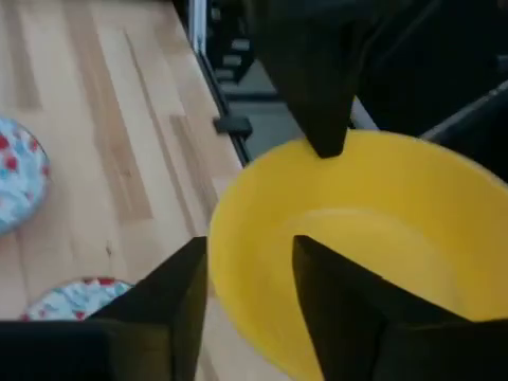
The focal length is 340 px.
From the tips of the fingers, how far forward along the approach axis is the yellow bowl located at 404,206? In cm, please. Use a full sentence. In the pointing direction, the distance still to close between the jaws and the yellow bowl located at 404,206 is 5.0 centimetres.
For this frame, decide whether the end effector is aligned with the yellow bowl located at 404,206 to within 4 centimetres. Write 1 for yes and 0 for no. 0
